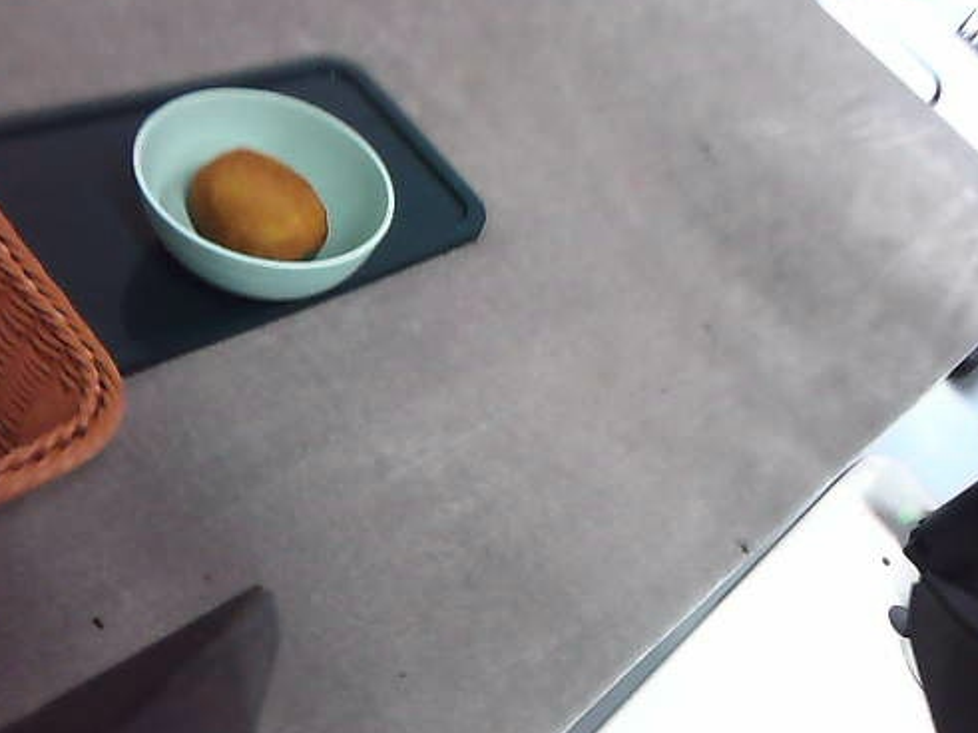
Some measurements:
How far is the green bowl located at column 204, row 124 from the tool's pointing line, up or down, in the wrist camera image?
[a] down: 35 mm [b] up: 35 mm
[b]
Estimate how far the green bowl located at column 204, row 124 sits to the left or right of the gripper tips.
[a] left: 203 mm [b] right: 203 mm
[a]
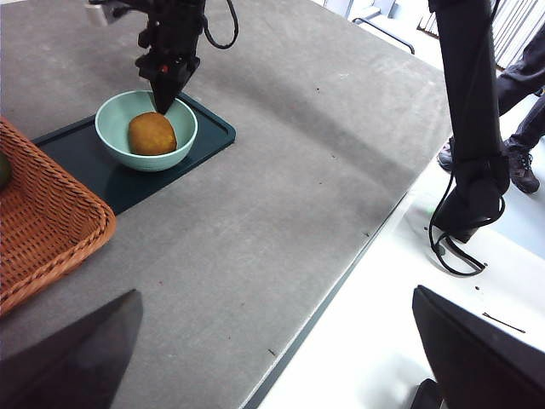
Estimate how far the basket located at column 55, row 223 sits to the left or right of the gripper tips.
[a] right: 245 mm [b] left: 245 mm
[b]
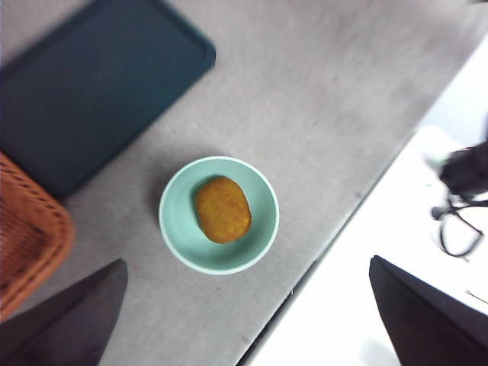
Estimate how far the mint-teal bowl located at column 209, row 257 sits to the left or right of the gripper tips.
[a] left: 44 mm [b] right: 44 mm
[a]
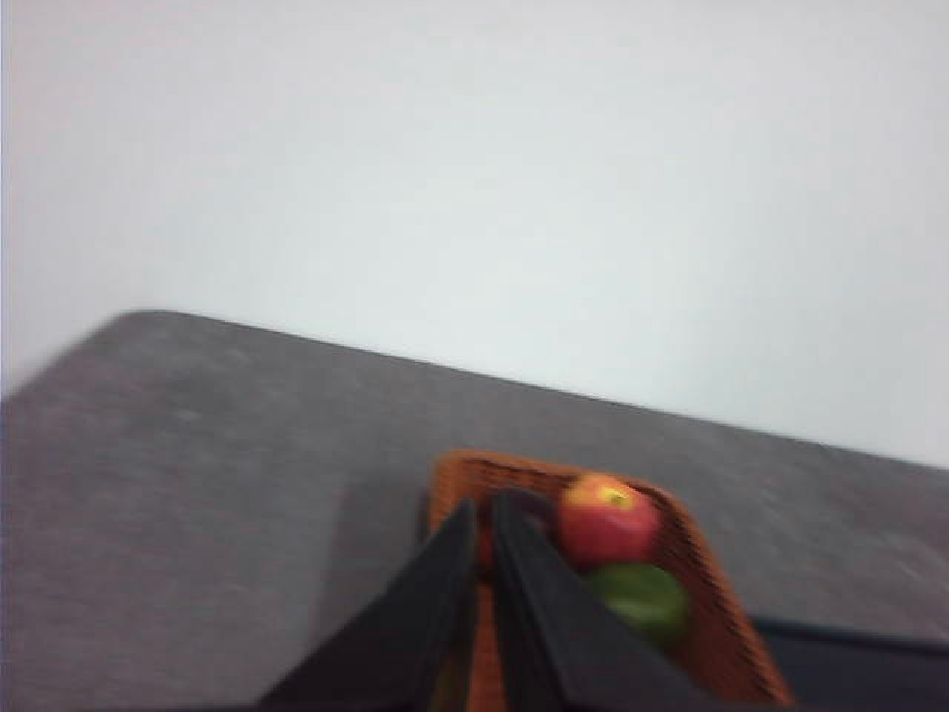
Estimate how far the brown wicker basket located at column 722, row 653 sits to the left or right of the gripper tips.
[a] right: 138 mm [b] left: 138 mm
[a]
